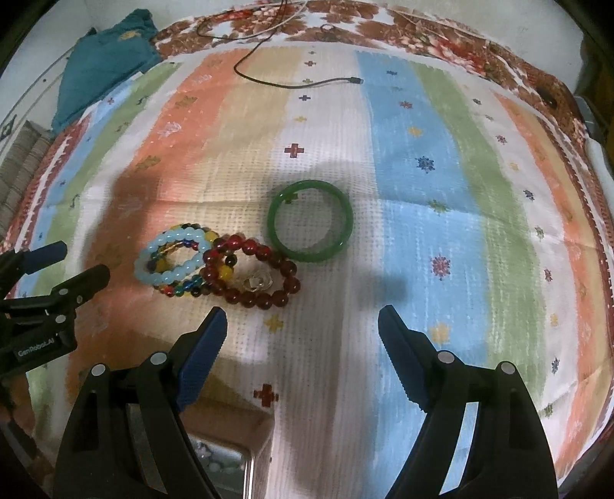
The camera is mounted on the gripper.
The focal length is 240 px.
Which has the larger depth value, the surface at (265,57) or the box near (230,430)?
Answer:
the surface at (265,57)
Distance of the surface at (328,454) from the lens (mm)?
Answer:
approximately 130 mm
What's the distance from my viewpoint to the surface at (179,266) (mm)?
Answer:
approximately 182 mm
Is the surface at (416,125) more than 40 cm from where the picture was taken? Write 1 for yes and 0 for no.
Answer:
0
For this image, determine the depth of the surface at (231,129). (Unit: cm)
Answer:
approximately 25.2 cm
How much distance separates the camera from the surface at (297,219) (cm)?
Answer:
approximately 20.4 cm
